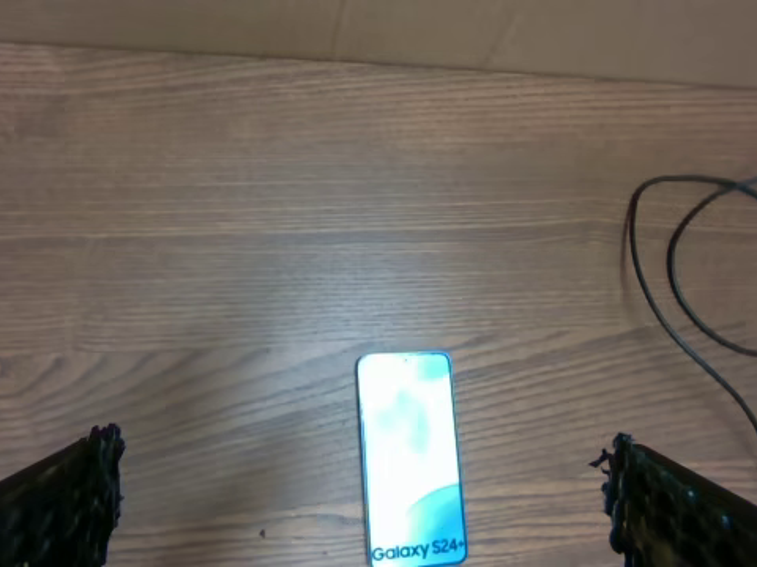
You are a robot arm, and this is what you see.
Q1. where's the phone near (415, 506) from the tool tip, lateral vertical and depth
A1. It's 35 mm to the right, 243 mm down and 198 mm forward.

